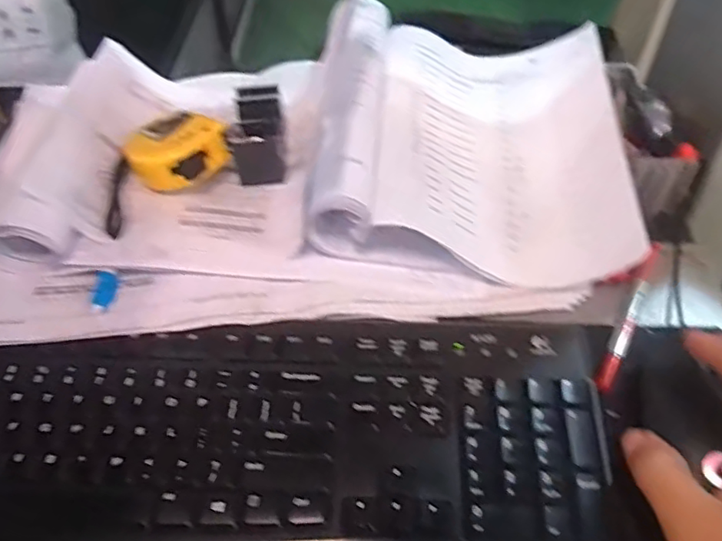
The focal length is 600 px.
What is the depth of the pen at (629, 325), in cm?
39.7
